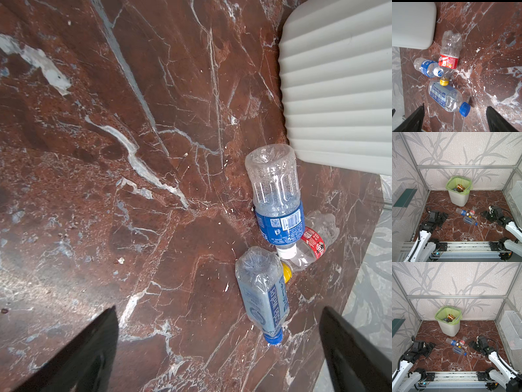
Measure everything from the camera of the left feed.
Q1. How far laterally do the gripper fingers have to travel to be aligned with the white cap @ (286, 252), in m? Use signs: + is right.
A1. 0.107

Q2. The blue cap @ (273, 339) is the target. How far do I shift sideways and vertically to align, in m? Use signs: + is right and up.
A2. 0.093, -0.267

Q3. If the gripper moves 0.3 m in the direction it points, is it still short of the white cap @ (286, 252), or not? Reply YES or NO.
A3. NO

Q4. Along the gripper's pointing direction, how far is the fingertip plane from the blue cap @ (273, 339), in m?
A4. 0.159

